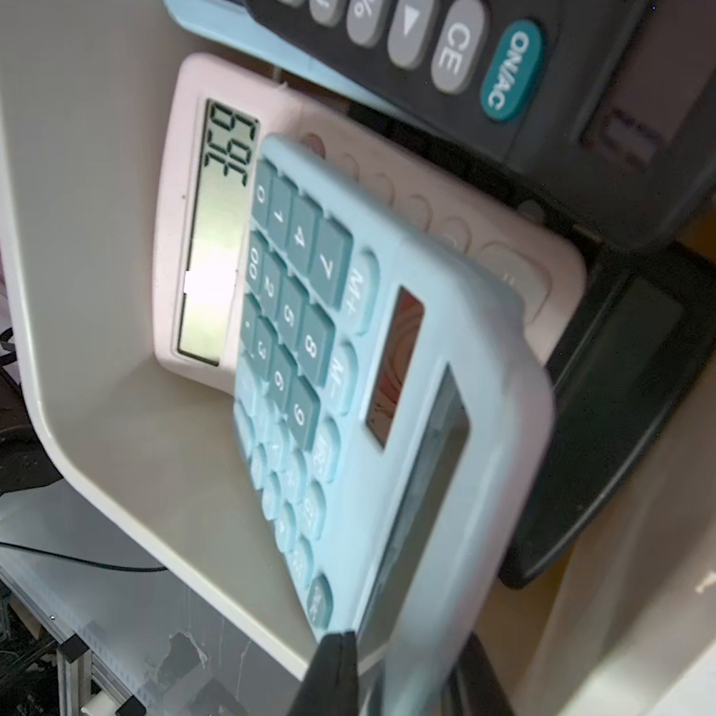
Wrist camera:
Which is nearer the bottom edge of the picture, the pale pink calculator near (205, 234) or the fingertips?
The fingertips are closer to the bottom edge than the pale pink calculator near (205, 234).
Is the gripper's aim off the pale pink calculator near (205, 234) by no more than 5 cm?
No.
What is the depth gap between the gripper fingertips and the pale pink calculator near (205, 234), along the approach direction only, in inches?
Estimated 4.7 in.
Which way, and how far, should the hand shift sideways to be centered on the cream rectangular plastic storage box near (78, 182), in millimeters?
Should be 111 mm to the left.
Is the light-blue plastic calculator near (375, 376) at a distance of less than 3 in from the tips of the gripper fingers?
Yes.
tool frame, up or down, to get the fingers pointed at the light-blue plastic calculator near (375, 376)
Shift up.
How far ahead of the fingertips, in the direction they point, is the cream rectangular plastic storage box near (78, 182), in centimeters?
Close to 10.8 cm.
